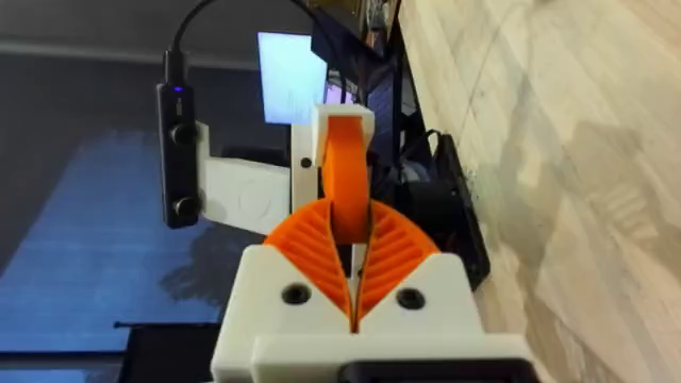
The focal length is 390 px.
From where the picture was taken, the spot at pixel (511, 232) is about 35.0cm away.
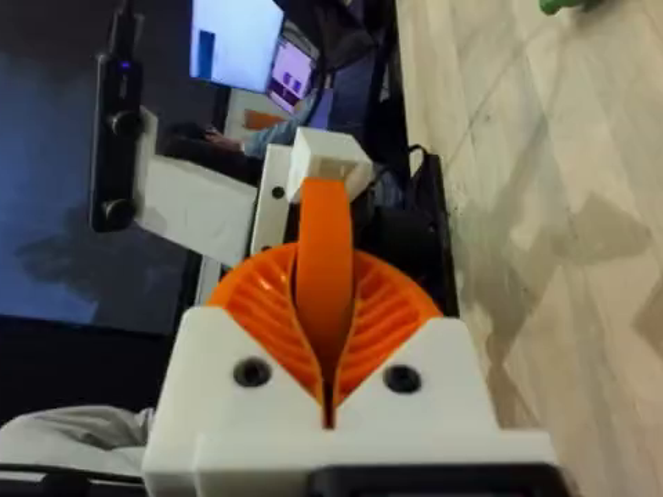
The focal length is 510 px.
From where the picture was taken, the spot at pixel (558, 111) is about 35.6cm away.
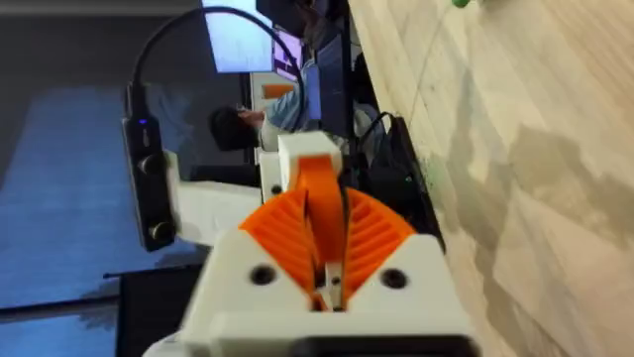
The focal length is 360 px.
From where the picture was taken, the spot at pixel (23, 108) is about 215.0cm away.
